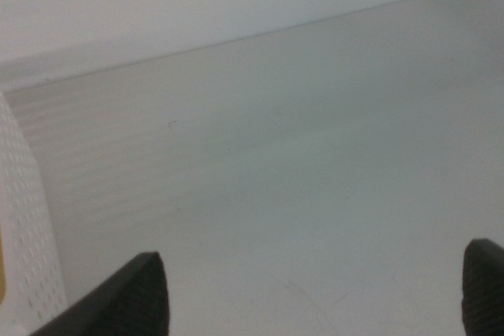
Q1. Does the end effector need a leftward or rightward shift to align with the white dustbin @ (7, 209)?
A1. left

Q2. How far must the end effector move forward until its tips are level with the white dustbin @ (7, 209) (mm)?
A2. 164

